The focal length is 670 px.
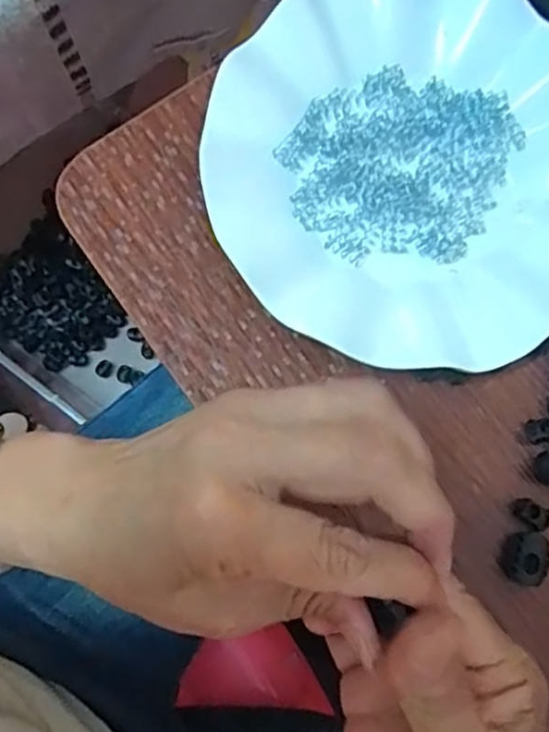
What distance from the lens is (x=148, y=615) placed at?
21.0 centimetres

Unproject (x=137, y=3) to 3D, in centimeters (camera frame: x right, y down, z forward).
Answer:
(-8.9, -23.3, 43.6)

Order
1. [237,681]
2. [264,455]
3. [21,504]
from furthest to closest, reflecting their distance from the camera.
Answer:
[237,681] > [21,504] > [264,455]

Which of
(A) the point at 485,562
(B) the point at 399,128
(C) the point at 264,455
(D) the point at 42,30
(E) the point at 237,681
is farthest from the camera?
(E) the point at 237,681

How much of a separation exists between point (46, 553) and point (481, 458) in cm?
18.9

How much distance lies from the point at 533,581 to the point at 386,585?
4.71 inches

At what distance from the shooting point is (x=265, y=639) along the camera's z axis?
50.6cm

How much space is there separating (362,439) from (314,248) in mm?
138

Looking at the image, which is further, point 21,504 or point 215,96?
point 215,96

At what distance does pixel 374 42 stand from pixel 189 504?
24.5cm

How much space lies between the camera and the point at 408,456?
193mm

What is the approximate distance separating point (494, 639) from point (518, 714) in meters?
0.02

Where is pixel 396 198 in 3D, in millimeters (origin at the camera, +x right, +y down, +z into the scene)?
(56, -77, 314)

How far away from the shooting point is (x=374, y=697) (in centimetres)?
23.8

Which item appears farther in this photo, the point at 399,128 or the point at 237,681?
the point at 237,681

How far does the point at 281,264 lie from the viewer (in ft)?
0.98

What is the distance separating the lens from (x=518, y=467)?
30.2 cm

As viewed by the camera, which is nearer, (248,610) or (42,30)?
(248,610)

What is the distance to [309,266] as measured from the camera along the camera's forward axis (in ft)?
1.00

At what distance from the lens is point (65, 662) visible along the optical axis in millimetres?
381

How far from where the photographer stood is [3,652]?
37.1cm

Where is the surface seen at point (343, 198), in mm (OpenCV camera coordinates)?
(31, -77, 312)

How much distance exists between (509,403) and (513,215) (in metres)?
0.09
